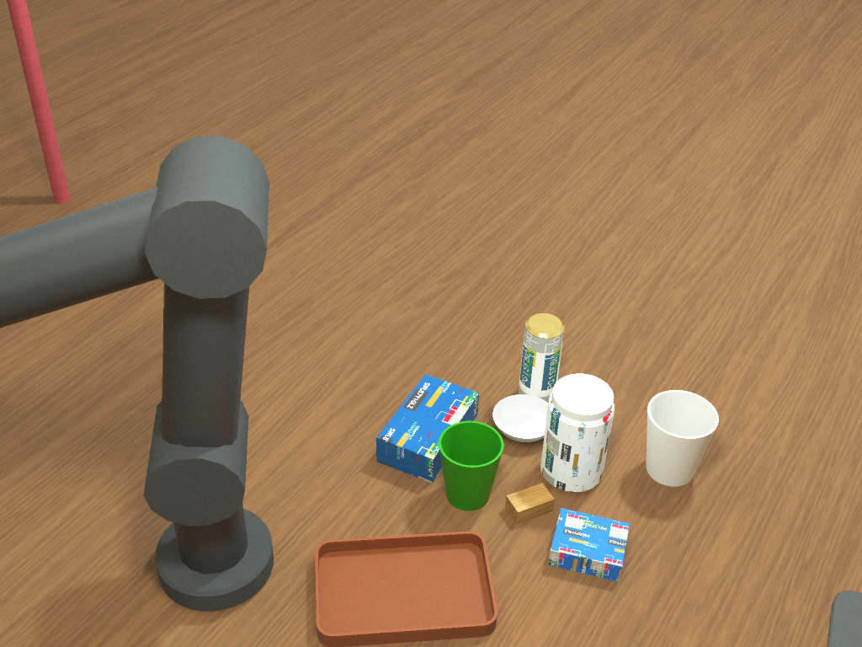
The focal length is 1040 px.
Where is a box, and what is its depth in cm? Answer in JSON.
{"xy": [424, 426], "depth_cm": 136.8}
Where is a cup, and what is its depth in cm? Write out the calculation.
Pixel: (470, 451)
Edge pixels: (467, 421), (480, 508)
Apparent size = √((480 − 467)² + (508 − 421)²) = 88 px
Real size ≈ 11.0 cm
Distance = focal length × real size ÷ apparent size = 1040 × 11.0 ÷ 88 = 130.0 cm
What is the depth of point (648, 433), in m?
1.332
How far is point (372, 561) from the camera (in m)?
1.247
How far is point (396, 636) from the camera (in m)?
1.155
